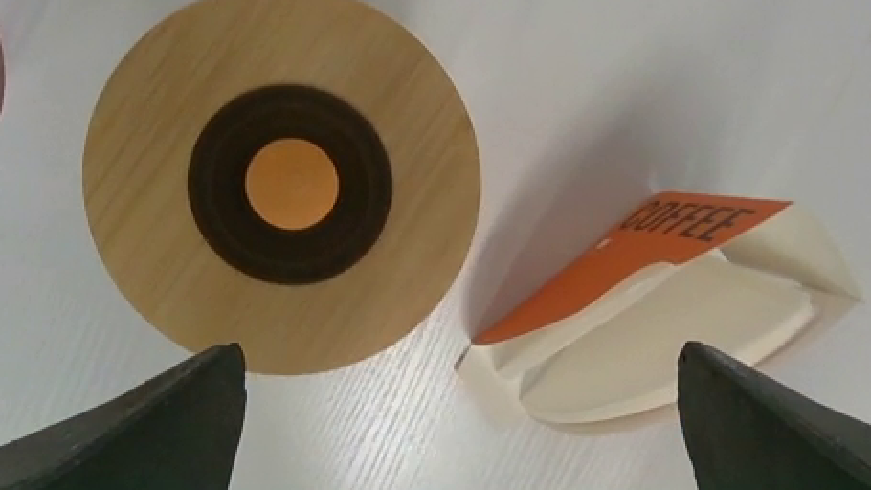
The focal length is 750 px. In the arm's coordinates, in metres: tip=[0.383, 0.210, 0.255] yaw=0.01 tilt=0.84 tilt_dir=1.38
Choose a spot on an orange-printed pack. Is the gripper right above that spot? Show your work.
Orange-printed pack: pixel (734, 274)
Spot straight below the gripper: (398, 307)
Offset right in the picture ≈ 0.165 m
Offset up in the picture ≈ 0.003 m
Picture right, in the arm's axes = (cos(yaw), sin(yaw)) = (cos(0.01), sin(0.01)) = (1.000, 0.010)
Picture up, in the arm's axes = (-sin(yaw), cos(yaw)) = (-0.010, 1.000)
Move = offset right × picture right + offset up × picture up = 0.165 × (1.000, 0.010) + 0.003 × (-0.010, 1.000) = (0.165, 0.005) m
Target = tip + move = (0.383, 0.210) + (0.165, 0.005) = (0.548, 0.215) m
Length of the move = √(0.165² + 0.005²) = 0.165 m
Lined up (within 0.02 m)? 0.165 ≥ 0.02, so no
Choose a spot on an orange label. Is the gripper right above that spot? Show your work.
Orange label: pixel (674, 226)
Spot straight below the gripper: (398, 307)
Offset right in the picture ≈ 0.132 m
Offset up in the picture ≈ 0.026 m
Picture right, in the arm's axes = (cos(yaw), sin(yaw)) = (cos(0.01), sin(0.01)) = (1.000, 0.010)
Picture up, in the arm's axes = (-sin(yaw), cos(yaw)) = (-0.010, 1.000)
Move = offset right × picture right + offset up × picture up = 0.132 × (1.000, 0.010) + 0.026 × (-0.010, 1.000) = (0.132, 0.027) m
Target = tip + move = (0.383, 0.210) + (0.132, 0.027) = (0.515, 0.237) m
Length of the move = √(0.132² + 0.027²) = 0.135 m
Lined up (within 0.02 m)? 0.135 ≥ 0.02, so no
